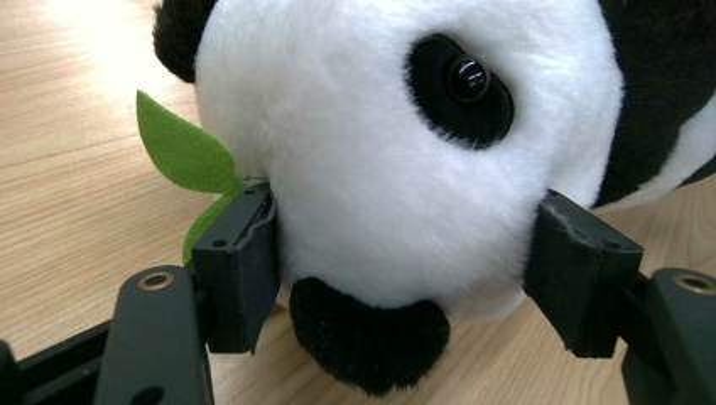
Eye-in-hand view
depth at the surface at (531, 172): 72 mm
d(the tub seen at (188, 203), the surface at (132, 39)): not in the image
nearer to lens (the surface at (59, 110) / the surface at (215, 29)): the surface at (215, 29)
green leaf in frame: yes
